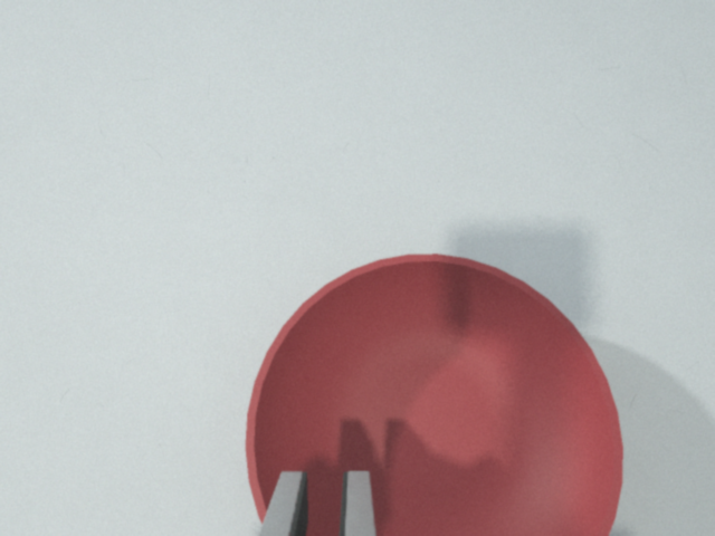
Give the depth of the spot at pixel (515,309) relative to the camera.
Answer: About 18.9 cm
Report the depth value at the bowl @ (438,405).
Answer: About 19.7 cm
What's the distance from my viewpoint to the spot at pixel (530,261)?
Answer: About 21.7 cm
